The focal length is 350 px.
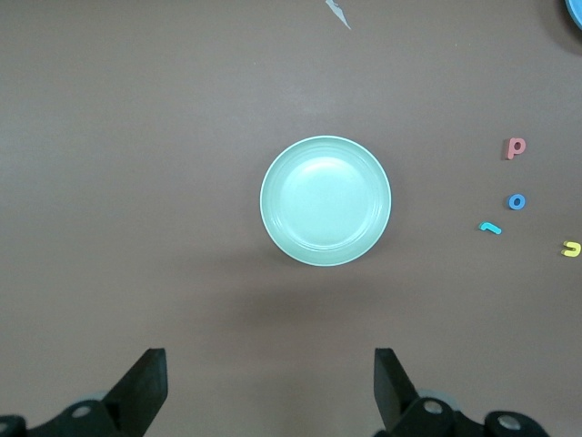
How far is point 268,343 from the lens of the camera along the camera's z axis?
591 millimetres

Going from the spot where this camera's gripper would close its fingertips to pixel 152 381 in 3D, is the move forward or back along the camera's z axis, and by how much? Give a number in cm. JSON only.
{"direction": "back", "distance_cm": 2.9}

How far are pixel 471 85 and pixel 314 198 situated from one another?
11.51 inches

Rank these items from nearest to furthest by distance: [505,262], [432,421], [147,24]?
[432,421] → [147,24] → [505,262]

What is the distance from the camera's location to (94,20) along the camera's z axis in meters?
0.519

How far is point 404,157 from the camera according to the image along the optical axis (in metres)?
0.545

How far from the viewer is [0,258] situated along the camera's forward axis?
1.881 ft

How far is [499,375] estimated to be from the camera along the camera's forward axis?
0.597 metres

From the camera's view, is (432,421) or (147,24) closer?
(432,421)

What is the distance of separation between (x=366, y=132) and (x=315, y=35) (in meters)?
0.161

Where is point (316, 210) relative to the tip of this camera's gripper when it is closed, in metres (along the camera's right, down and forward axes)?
(0.046, -0.081, 0.388)

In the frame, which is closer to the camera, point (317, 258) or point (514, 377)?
point (317, 258)

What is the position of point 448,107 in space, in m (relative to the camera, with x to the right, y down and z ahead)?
(0.236, -0.175, 0.534)

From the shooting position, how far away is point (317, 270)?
1.877ft

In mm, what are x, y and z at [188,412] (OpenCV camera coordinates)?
(-184, 332, 611)

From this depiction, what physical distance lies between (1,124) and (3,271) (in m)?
0.237

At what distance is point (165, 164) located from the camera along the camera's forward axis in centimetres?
54.9

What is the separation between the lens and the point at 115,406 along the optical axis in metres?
0.113

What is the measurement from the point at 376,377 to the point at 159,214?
0.489 meters

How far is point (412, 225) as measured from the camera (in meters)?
0.561

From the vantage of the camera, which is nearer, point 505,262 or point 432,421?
point 432,421

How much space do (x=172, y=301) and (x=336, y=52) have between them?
18.52 inches

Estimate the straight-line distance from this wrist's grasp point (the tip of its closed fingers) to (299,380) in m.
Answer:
0.483

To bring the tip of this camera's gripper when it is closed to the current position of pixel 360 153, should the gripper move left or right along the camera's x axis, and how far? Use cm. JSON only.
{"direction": "right", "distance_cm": 11.0}

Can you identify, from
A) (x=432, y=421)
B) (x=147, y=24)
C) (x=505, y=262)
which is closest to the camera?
(x=432, y=421)

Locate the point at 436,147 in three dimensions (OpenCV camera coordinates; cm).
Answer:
(22.0, -11.5, 54.3)

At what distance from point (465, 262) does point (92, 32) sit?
26.67 inches
